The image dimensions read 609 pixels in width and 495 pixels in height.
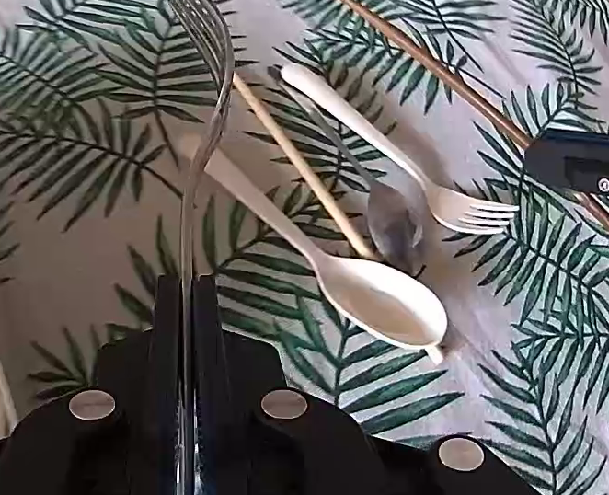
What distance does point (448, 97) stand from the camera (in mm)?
323

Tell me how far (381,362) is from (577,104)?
0.746 ft

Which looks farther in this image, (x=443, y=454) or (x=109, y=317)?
(x=109, y=317)

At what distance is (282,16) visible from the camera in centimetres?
33.5

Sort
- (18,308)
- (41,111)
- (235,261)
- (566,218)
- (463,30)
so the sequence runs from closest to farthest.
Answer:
(18,308) < (235,261) < (41,111) < (566,218) < (463,30)

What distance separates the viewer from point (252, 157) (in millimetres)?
279

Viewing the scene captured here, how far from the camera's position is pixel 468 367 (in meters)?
0.245

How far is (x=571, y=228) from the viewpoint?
0.955 feet

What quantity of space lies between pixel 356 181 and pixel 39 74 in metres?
0.186

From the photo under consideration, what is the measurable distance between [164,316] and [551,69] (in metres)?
0.342

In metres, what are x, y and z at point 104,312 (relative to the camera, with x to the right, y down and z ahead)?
(-0.083, 0.029, 0.228)

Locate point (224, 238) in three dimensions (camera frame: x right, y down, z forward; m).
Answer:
(-0.036, -0.004, 0.255)

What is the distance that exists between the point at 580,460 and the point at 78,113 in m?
0.306

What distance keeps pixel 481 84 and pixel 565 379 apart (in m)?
0.185

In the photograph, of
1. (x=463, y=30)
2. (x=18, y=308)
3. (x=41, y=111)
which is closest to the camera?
(x=18, y=308)

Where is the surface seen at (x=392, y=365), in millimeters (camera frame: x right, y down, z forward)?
(39, 51, 240)

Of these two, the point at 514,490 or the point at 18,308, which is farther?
the point at 18,308

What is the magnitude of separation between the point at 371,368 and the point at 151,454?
0.561 ft

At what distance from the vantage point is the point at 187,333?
102mm

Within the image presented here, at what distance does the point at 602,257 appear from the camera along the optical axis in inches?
11.25

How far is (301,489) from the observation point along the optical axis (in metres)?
0.072

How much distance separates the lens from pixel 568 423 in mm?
238

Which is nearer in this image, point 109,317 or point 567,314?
point 109,317
